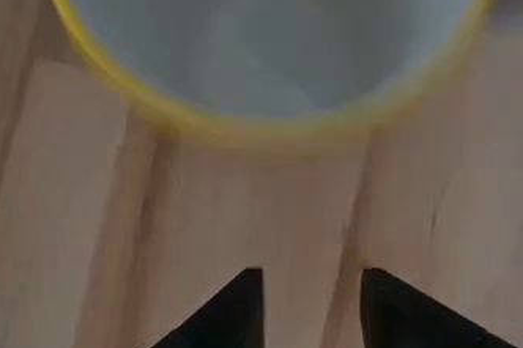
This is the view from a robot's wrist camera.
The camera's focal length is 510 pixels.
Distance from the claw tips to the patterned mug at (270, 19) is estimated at 5.0 inches.
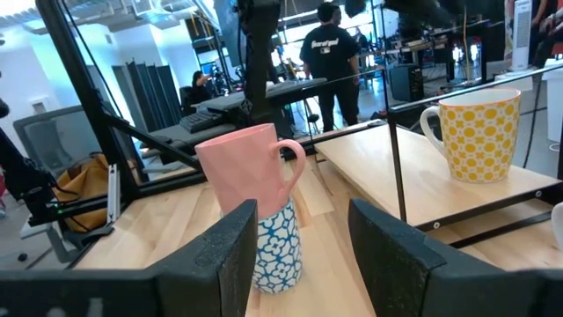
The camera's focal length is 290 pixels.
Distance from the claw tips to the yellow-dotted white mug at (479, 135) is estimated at 12.9 inches.
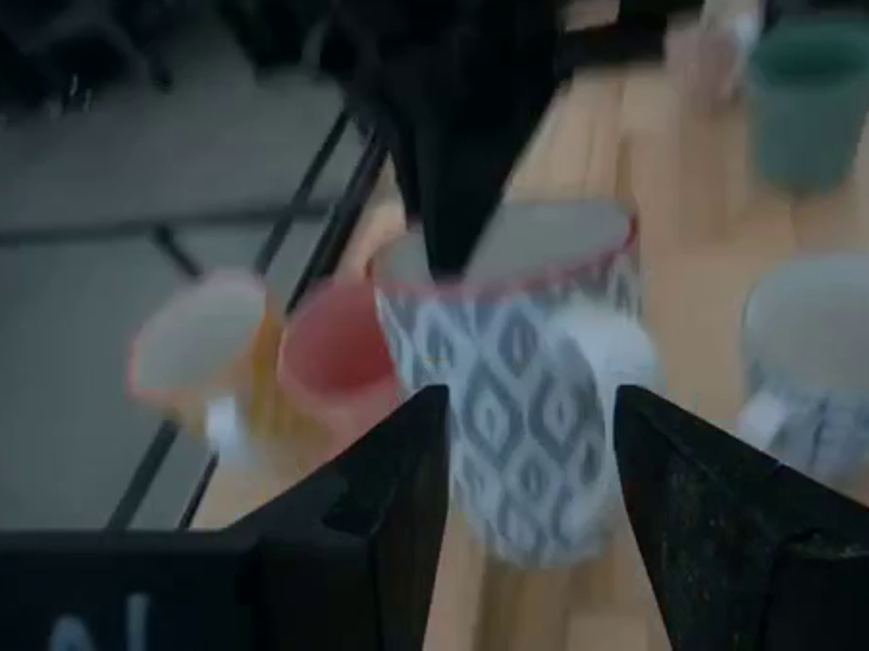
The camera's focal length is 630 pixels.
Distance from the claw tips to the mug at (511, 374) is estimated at 2.2 inches.
